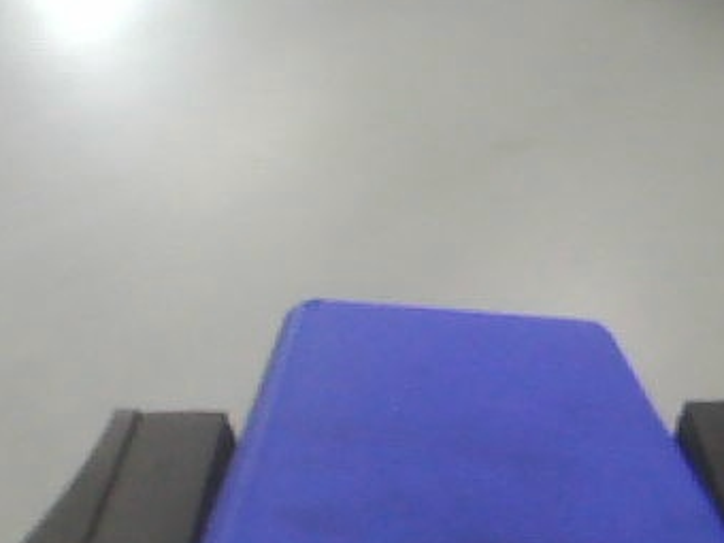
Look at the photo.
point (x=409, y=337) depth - 0.5 feet
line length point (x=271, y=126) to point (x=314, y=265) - 1.4 feet
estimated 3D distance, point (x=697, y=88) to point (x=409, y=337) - 7.0 feet
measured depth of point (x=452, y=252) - 5.7 feet
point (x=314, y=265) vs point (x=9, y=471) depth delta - 1.0 feet
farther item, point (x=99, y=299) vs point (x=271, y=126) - point (x=271, y=126)
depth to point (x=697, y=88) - 7.0 feet
